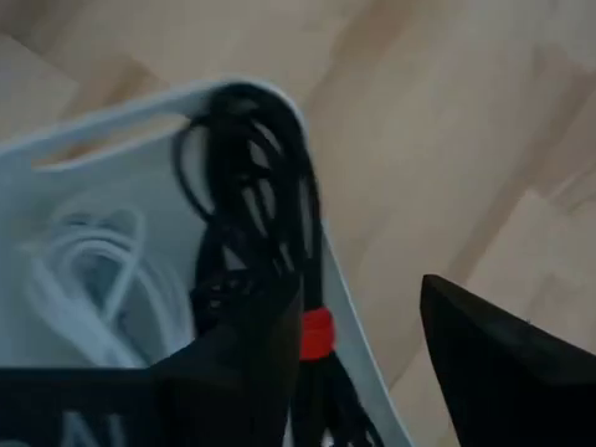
Need depth of the surface at (x=402, y=143) from the camera.
A) 142 millimetres
B) 349 millimetres
C) 223 millimetres
C

The surface at (x=539, y=265) — depth?
A) 348 millimetres
B) 160 millimetres
C) 236 millimetres
D) 108 millimetres
C

what is distance of the surface at (x=349, y=34) to the camera
A) 154 millimetres
B) 428 millimetres
C) 304 millimetres
D) 216 millimetres
D

As seen in the photo, which lies farther from the camera: the surface at (x=58, y=147) or the surface at (x=236, y=338)?
A) the surface at (x=58, y=147)
B) the surface at (x=236, y=338)
A

